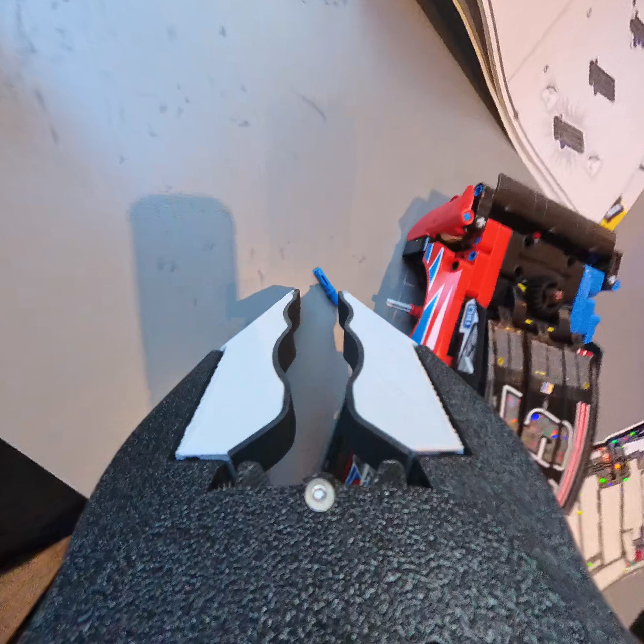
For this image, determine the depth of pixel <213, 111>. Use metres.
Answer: 0.140
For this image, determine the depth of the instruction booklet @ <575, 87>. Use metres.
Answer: 0.194
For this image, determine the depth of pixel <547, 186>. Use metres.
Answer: 0.199
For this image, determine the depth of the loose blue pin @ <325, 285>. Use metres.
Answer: 0.160
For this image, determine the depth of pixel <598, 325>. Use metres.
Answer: 0.228
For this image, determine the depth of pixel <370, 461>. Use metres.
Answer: 0.073
